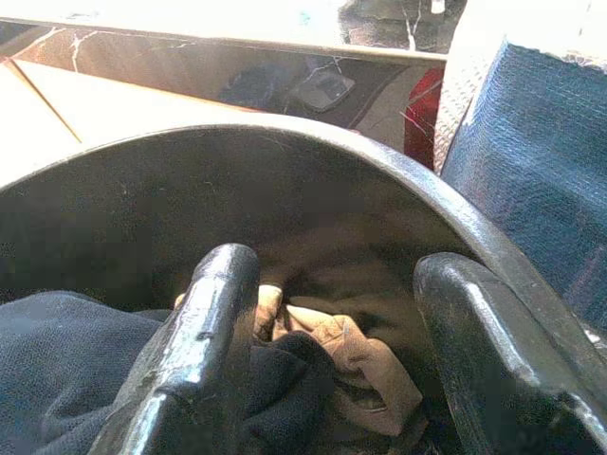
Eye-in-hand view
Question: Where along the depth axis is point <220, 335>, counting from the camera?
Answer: 6.5cm from the camera.

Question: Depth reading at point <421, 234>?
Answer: I'd say 12.9cm.

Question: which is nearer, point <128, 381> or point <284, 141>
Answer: That's point <128, 381>.

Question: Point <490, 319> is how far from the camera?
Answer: 6.8cm from the camera.

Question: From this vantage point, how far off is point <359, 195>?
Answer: The depth is 15.2cm.

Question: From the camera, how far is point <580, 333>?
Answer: 6.7cm.

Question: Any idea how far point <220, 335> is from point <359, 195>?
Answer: Somewhere around 9.9cm.

